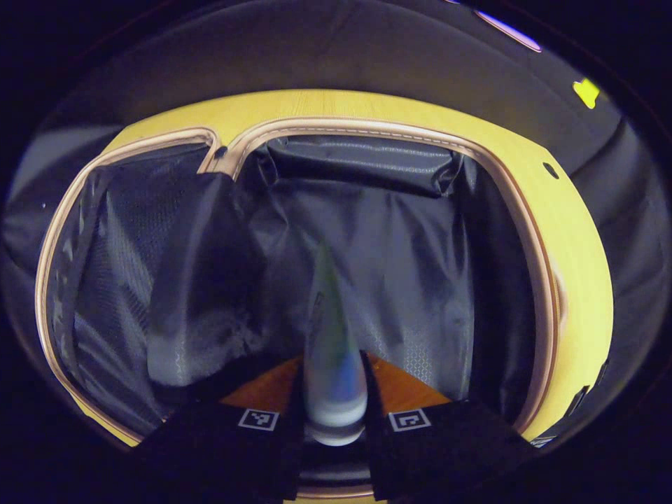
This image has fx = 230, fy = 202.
- How far off is point [392, 341] from whoever took this picture?
[1] 15.6 cm
[2] 10.3 cm
[3] 23.7 cm
[4] 6.8 cm
- [1]
- How much distance separates the camera from point [310, 129]?
[1] 16.0 cm
[2] 7.9 cm
[3] 3.9 cm
- [1]
- How much more remote from the camera is point [403, 140] than point [357, 422]?
[1] 19.0 cm
[2] 10.1 cm
[3] 67.1 cm
[4] 35.7 cm
- [2]
